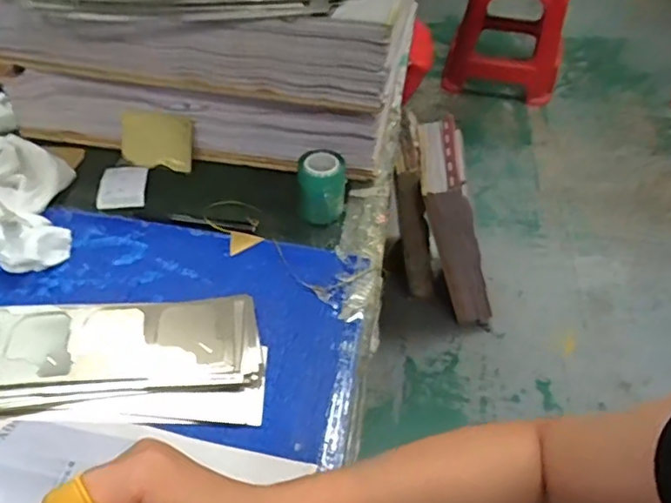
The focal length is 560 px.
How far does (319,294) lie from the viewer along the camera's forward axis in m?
0.538

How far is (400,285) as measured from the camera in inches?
55.95

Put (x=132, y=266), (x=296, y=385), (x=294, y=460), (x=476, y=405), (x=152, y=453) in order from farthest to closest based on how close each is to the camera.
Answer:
(x=476, y=405) → (x=132, y=266) → (x=296, y=385) → (x=294, y=460) → (x=152, y=453)

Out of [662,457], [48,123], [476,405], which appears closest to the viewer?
[662,457]

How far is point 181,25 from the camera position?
555mm

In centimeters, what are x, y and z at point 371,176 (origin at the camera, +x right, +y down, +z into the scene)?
(4.0, -8.6, 64.9)

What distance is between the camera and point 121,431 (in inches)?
16.84

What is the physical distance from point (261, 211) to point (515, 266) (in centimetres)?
110.3

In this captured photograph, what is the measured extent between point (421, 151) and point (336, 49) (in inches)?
26.94

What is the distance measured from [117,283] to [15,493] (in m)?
0.203

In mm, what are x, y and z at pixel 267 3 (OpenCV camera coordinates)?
(-67, -243, 550)

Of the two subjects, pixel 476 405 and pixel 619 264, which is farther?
pixel 619 264

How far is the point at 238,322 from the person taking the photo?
49.3 centimetres

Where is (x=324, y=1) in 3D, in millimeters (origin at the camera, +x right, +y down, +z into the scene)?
(-11, -239, 540)

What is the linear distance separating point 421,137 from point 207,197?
69.5cm

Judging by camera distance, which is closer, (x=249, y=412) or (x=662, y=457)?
(x=662, y=457)

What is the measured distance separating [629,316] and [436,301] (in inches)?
19.76

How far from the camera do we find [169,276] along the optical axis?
0.542 metres

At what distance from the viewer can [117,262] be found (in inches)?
21.71

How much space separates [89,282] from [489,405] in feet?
3.304

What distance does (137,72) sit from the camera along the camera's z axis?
600mm

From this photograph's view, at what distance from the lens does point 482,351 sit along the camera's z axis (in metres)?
1.379

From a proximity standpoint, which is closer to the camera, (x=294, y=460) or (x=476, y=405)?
(x=294, y=460)
